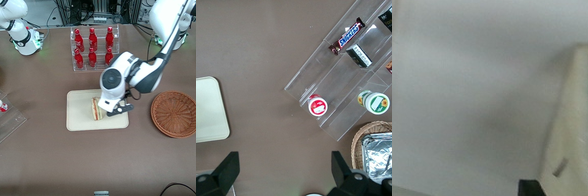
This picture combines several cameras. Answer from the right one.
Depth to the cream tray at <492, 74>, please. about 34.6 centimeters
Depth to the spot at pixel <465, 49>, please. about 33.8 centimeters
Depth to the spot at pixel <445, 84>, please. about 35.0 centimeters
